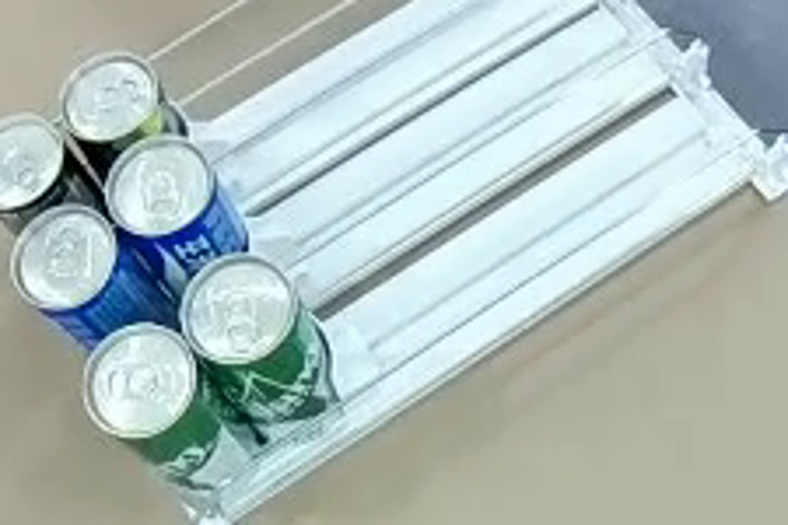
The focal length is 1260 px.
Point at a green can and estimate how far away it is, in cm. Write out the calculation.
Pixel: (246, 316)
Endpoints: (211, 373), (306, 314)
Size in pixels = √((306 − 211)² + (373 − 314)²) = 112 px
Actual size ≈ 4.9 cm
Depth = focal length × actual size ÷ size in pixels = 1260 × 4.9 ÷ 112 = 55.1 cm
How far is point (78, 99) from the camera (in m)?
0.60
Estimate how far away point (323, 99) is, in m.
0.73
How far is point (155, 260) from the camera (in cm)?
58.2
